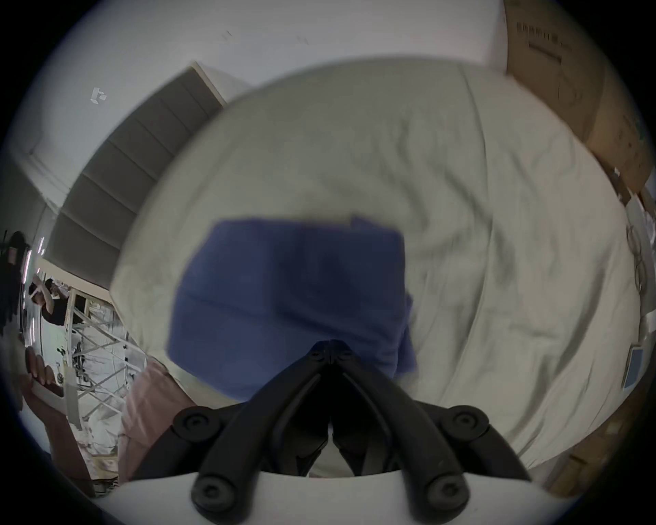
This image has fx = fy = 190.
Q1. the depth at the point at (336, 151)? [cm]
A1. 23.2 cm

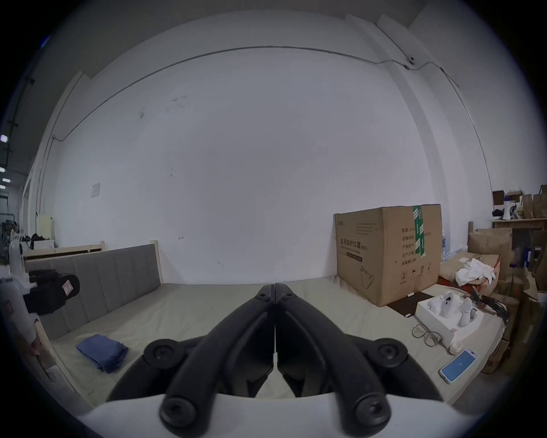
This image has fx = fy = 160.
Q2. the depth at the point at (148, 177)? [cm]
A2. 119.9 cm

